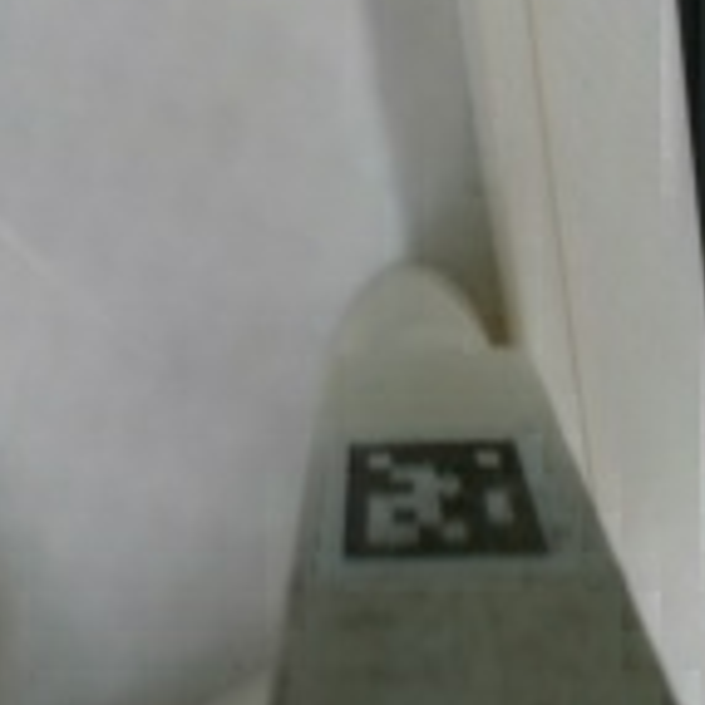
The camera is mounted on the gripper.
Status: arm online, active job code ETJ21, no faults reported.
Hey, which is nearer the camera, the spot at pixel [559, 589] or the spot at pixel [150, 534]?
From the camera's viewpoint, the closer of the spot at pixel [559, 589] and the spot at pixel [150, 534] is the spot at pixel [559, 589].
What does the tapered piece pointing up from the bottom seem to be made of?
It looks like plastic, though the blur makes it hard to be certain.
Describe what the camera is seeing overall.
The view is blurry and shows a tapered, pale grey-green piece with a rounded tip, pointing up from the bottom edge. A plain pale grey-white surface fills the left side, and off-white panels or edges run down the right. There is a dark strip at the top right corner.
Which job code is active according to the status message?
ETJ21
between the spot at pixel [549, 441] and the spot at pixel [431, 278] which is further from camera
Checking the spot at pixel [549, 441] against the spot at pixel [431, 278], the farther from the camera turns out to be the spot at pixel [431, 278].
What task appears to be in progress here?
It isn't clear, but a gripper finger seems to be positioned close to a pale surface and an off-white edge.
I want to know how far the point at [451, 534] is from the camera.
From the lens, the point at [451, 534] is about 0.08 meters away.
